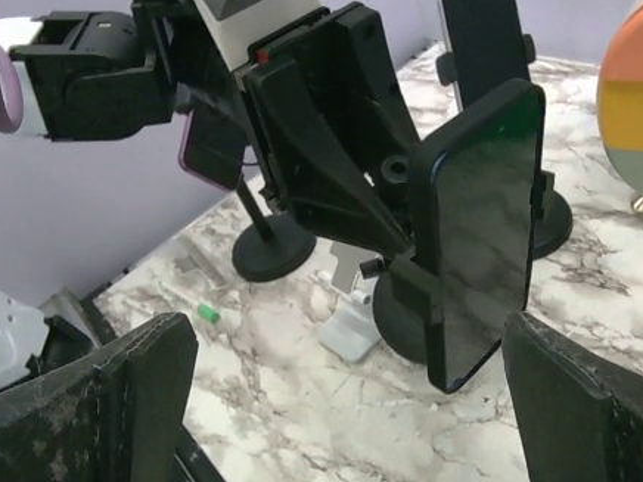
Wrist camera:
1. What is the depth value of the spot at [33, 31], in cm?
~34.2cm.
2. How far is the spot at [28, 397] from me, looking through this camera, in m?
~0.093m.
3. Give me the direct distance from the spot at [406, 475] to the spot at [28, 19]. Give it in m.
~0.424m.
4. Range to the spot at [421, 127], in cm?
~83.3cm.
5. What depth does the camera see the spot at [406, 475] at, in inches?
~18.7in.
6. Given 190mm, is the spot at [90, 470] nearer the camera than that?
Yes.
